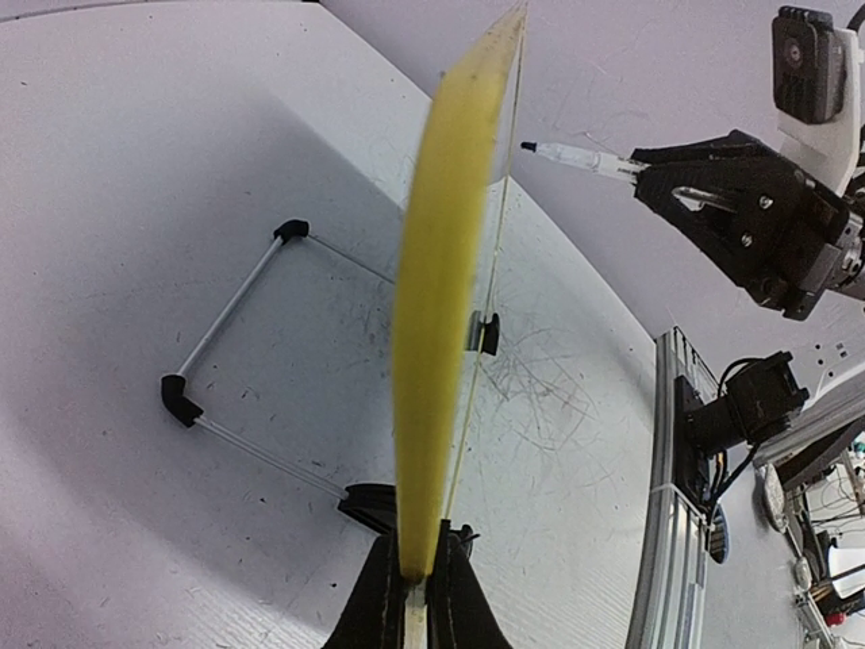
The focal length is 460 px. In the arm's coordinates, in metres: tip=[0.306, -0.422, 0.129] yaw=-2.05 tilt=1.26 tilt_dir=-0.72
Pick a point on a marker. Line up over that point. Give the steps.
Marker: pixel (608, 165)
Going straight down, the gripper lands at: (255, 589)
Error right in the picture: about 0.060 m
Error up in the picture: about 0.149 m
Picture right, in the arm's axes = (cos(yaw), sin(yaw)) = (cos(-2.05), sin(-2.05)) = (-0.461, -0.887)
Picture up, in the arm's axes = (-sin(yaw), cos(yaw)) = (0.887, -0.461)
Move = error right * picture right + error up * picture up = 0.060 * (-0.461, -0.887) + 0.149 * (0.887, -0.461) = (0.105, -0.122) m
Goal = tip + move = (0.306, -0.422) + (0.105, -0.122) = (0.411, -0.544) m
Length of the move = sqrt(0.105^2 + (-0.122)^2) = 0.161 m
Lined up before the move (within 0.02 m)? 0.161 >= 0.02, so no
